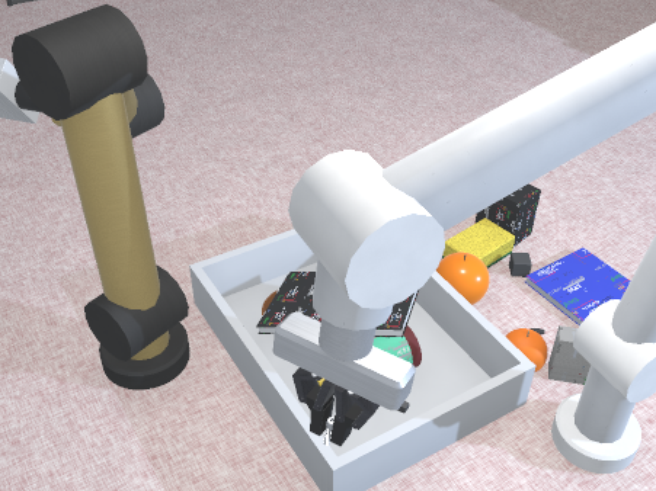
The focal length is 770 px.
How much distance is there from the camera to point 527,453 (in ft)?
3.129

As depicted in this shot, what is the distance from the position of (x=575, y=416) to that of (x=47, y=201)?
0.936 meters

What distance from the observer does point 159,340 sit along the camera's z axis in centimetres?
102.1

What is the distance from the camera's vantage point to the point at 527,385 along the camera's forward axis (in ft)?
3.235

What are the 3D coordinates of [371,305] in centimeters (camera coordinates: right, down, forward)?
(3.1, 4.2, 53.8)

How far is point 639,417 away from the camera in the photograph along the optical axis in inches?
39.29

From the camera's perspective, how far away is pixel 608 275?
3.930ft

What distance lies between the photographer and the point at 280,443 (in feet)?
3.166

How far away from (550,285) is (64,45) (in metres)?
0.777

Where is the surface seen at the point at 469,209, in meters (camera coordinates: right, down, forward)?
(0.101, -0.025, 0.548)

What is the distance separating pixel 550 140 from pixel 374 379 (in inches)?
8.75

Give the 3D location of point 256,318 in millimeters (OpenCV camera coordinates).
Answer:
(-104, 108, 1131)

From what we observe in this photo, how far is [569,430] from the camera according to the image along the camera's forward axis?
3.080 ft

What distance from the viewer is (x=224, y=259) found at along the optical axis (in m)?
1.123

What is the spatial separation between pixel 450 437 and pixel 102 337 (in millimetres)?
462

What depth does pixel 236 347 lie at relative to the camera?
40.72 inches

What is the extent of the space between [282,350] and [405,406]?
10.8 cm
